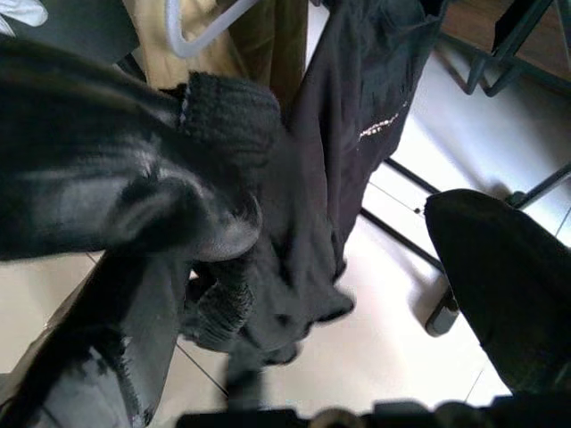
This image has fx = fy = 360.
(1) Give the 3D distance separating point x=495, y=355 and point x=388, y=251. I need it in cm.
Solution: Estimated: 69.2 cm.
(2) Give the 3D distance separating point x=197, y=374 and point x=419, y=363. I need it in cm.
Solution: Estimated: 42.2 cm.
(3) Give the 3D distance separating point x=548, y=340 and point x=466, y=281. I need it in cm.
Solution: Estimated: 2.3 cm.
(4) Please compare point x=197, y=374 and point x=466, y=281 and say which is nearer to the camera.
Solution: It's point x=466, y=281.
(5) Depth order question: does point x=388, y=251 come after point x=474, y=275 going away from the camera?
Solution: Yes.
(6) Looking at this photo, what's the depth of point x=495, y=355 (cm)?
Solution: 7.6 cm, roughly.
(7) Note to self: check how much farther point x=419, y=363 is from the camera than point x=548, y=340. I need it in cm.
Solution: By about 59.1 cm.
